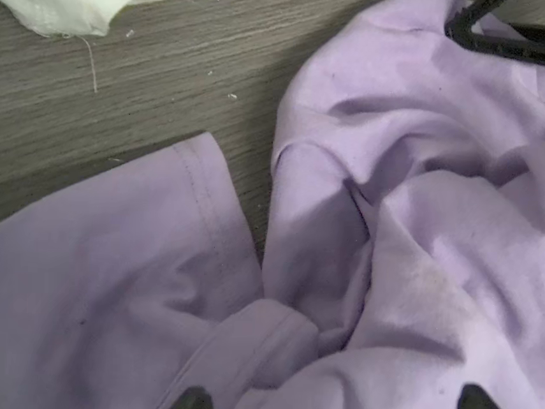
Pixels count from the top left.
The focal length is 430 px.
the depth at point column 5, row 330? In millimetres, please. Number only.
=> 162
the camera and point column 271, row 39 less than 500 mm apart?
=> yes
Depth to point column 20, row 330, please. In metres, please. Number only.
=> 0.164
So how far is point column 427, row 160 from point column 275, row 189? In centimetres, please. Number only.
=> 8.0
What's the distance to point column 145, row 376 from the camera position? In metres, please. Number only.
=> 0.171
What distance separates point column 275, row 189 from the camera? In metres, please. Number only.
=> 0.200
